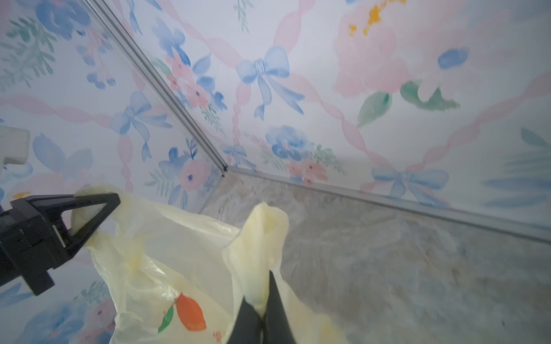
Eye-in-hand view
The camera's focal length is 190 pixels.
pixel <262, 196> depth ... 27.6 in
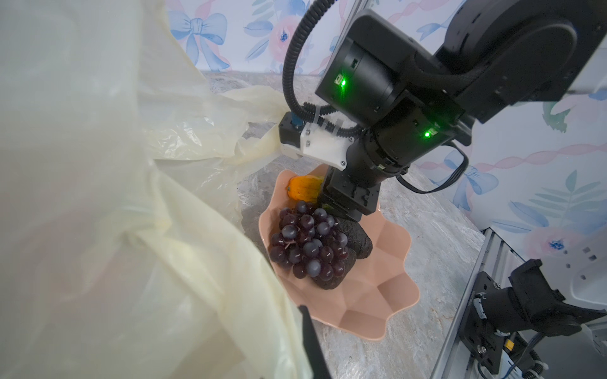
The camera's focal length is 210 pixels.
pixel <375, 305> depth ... 11.7 in
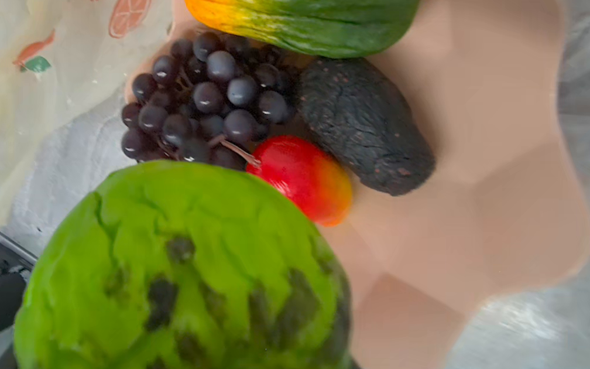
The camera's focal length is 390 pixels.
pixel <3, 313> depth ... 17.2 in
